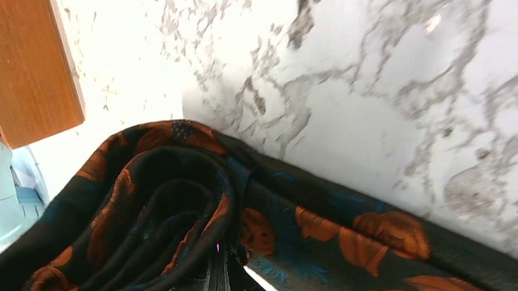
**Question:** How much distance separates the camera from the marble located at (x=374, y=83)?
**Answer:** 9.1 cm

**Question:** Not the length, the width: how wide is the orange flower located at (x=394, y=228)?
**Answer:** 1.0 cm

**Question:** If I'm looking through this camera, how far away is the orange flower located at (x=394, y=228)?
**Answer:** 9.9 cm

